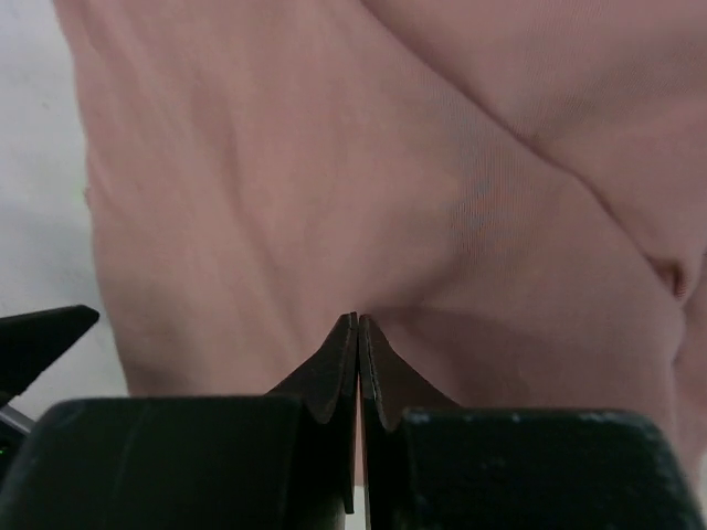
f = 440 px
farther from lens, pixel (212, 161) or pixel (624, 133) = Pixel (212, 161).
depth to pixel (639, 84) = 12.2 cm.
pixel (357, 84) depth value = 14.9 cm.
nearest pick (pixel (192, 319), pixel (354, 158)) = Pixel (354, 158).
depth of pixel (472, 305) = 15.1 cm.
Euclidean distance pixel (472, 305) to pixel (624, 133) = 7.0 cm.
